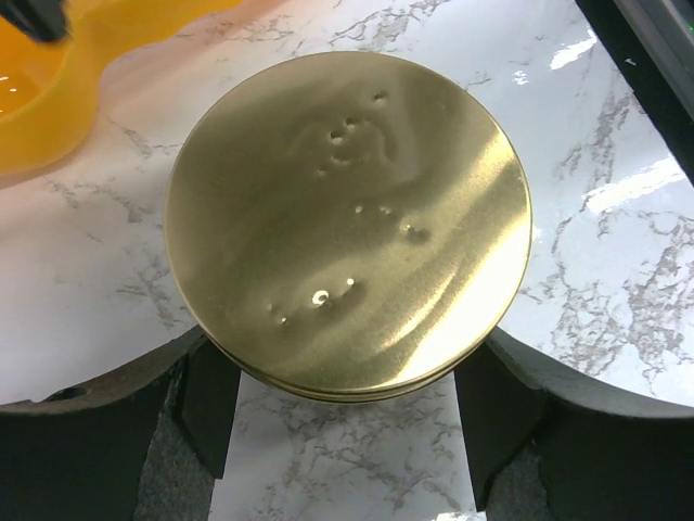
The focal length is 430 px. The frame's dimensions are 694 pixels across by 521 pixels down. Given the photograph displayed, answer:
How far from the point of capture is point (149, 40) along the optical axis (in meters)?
0.157

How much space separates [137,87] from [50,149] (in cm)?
4.8

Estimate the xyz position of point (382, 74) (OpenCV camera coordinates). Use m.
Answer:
(0.007, -0.046, 0.103)

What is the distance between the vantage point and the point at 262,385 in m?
0.149

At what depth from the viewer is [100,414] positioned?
64mm

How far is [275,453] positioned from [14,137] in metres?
0.131

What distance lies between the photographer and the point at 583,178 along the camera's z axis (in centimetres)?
17.4

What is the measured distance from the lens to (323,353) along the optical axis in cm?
8.4

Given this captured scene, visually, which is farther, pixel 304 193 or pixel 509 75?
pixel 509 75

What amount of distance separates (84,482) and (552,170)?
0.589 ft

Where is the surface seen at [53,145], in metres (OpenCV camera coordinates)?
(-0.103, -0.040, 0.144)

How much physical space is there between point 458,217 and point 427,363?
0.032 meters

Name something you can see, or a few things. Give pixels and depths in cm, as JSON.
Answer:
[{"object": "gold tin", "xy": [347, 224], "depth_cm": 9.2}]

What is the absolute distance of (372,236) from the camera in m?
0.091

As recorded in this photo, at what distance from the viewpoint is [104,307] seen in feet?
0.503

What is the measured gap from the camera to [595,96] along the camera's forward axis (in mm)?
183

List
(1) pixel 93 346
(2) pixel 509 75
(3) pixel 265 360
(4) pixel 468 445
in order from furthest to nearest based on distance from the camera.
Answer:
(2) pixel 509 75
(1) pixel 93 346
(4) pixel 468 445
(3) pixel 265 360

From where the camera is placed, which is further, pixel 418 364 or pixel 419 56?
pixel 419 56
